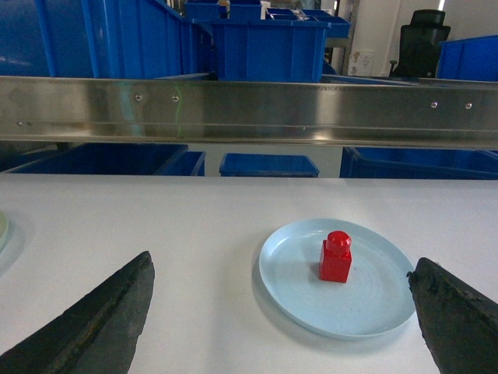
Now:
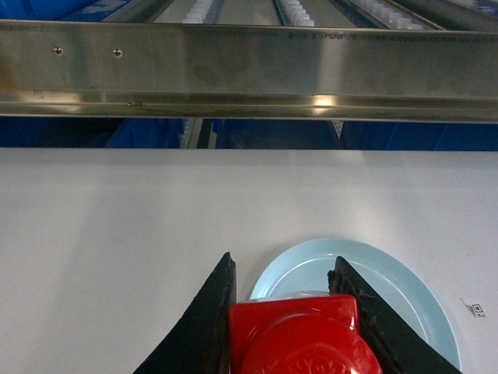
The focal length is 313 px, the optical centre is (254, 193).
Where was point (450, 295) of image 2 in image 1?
[414, 256]
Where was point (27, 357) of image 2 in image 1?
[97, 287]
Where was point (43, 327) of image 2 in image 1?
[107, 271]
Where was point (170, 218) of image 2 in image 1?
[199, 214]
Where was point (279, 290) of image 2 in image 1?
[283, 250]
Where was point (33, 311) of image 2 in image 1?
[99, 263]
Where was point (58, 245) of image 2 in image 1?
[116, 228]
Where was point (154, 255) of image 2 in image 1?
[188, 234]
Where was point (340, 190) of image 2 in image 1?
[327, 199]
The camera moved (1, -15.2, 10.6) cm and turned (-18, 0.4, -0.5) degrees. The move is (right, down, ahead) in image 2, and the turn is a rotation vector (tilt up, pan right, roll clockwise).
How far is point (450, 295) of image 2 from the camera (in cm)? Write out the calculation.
In image 1: (414, 256)
Lens distortion: small
Corrected for the turn = (414, 256) rotated by (18, -0.4, 0.5) degrees = (409, 158)
Disparity in y = 158 − 295 = -137 px
Pixels from centre = 158 − 193 = -35 px
Depth = (focal length × move down − pixels from centre × move ahead) ÷ disparity = (313 × (-15.2) − (-35) × 10.6) ÷ (-137) = (-4757.6 − (-371)) ÷ (-137) = -4386.6 ÷ (-137) = 32.0 cm
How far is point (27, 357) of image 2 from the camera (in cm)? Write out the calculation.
In image 1: (97, 287)
Lens distortion: small
Corrected for the turn = (97, 287) rotated by (18, -0.4, 0.5) degrees = (100, 185)
Disparity in y = 185 − 357 = -172 px
Pixels from centre = 185 − 193 = -8 px
Depth = (focal length × move down − pixels from centre × move ahead) ÷ disparity = (313 × (-15.2) − (-8) × 10.6) ÷ (-172) = (-4757.6 − (-84.8)) ÷ (-172) = -4672.8 ÷ (-172) = 27.2 cm
